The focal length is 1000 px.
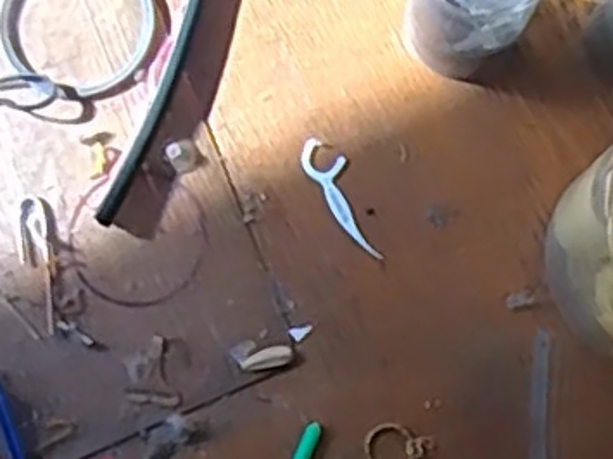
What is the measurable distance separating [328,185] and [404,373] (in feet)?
0.35

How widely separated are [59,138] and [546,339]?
0.28 meters

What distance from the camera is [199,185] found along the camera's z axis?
1.785 feet

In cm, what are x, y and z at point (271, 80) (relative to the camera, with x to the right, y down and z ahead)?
(-1.9, -8.3, 55.3)

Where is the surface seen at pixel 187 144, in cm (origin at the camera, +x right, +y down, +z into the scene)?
(-6.4, -4.6, 54.3)

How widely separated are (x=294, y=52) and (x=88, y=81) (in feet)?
0.38

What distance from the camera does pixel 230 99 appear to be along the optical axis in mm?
549

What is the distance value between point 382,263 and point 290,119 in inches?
3.67

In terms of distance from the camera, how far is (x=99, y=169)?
547 millimetres

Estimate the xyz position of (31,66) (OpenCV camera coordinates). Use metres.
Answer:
(-0.153, -0.091, 0.561)

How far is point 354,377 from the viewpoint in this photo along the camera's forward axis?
0.53 metres

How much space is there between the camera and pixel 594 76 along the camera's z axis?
0.55m

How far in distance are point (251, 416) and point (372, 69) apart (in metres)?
0.20

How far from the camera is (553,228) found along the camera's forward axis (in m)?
0.53

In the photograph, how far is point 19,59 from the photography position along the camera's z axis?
1.847 feet

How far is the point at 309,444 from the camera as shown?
520 mm

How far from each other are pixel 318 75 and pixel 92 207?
14.3 centimetres

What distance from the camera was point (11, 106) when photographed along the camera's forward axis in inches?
21.67
